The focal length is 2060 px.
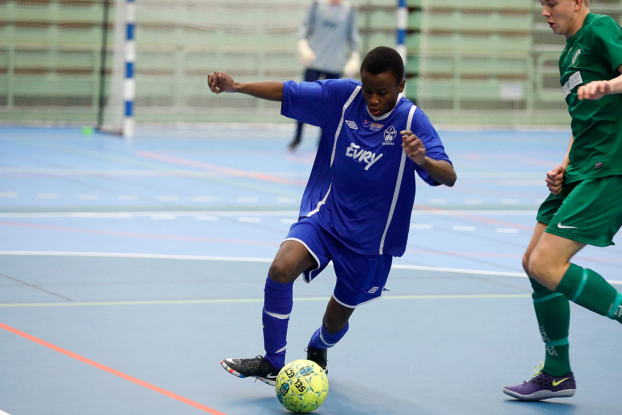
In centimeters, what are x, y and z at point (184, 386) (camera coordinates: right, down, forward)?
(-52, 74, 857)

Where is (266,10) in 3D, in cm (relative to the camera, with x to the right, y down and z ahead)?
(-78, -346, 3613)

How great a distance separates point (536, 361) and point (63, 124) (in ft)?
85.9

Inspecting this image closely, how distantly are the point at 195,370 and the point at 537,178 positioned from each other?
637 inches

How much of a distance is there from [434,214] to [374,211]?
10773mm

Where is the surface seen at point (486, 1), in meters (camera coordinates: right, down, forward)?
(3.35, -3.94, 39.40)

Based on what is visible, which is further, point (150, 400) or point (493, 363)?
point (493, 363)

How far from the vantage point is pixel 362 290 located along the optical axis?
8.74 meters

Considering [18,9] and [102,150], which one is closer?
[102,150]

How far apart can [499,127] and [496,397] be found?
1241 inches

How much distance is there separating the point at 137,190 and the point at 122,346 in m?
11.1

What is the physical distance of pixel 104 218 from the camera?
17.5 m

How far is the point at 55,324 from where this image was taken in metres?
10.4

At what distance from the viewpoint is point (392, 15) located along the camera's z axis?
3839 centimetres

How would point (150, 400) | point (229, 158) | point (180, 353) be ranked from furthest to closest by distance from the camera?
1. point (229, 158)
2. point (180, 353)
3. point (150, 400)

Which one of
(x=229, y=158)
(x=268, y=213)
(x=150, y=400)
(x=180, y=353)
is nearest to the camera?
(x=150, y=400)

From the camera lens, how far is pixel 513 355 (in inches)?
391

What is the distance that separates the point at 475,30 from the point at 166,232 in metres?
23.7

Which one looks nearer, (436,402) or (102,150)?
(436,402)

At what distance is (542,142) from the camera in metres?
34.9

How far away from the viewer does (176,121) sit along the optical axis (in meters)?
35.9

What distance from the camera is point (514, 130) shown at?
1551 inches

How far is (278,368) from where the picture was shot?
870cm
